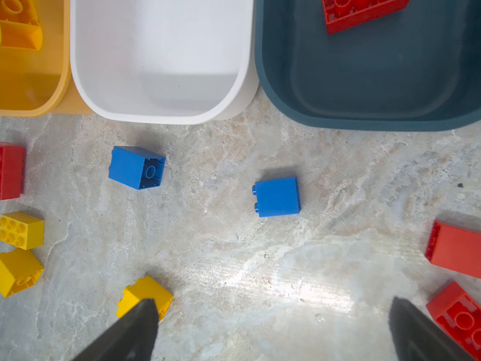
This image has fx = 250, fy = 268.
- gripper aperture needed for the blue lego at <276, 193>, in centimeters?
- approximately 3.9 centimeters
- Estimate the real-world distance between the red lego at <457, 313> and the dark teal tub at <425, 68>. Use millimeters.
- approximately 182 millimeters
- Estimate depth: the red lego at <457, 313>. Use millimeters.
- approximately 189 millimeters
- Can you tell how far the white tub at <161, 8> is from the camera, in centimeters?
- approximately 25.8 centimeters
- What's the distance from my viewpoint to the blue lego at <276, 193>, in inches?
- approximately 8.9 inches
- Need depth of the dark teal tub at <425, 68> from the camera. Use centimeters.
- approximately 20.1 centimeters
